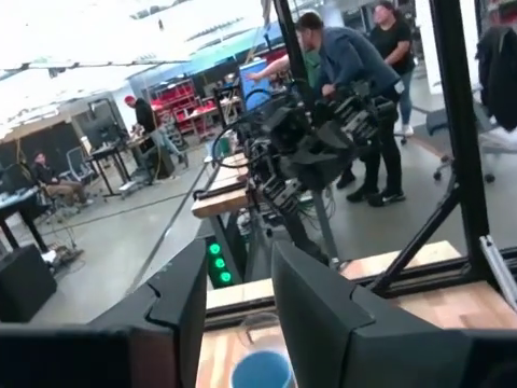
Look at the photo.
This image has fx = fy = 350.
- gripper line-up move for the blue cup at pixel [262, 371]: Right: 2.0 inches; down: 12.0 inches
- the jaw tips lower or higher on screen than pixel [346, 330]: Higher
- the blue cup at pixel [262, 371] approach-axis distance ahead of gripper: 9.6 inches
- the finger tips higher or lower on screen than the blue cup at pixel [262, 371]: Higher
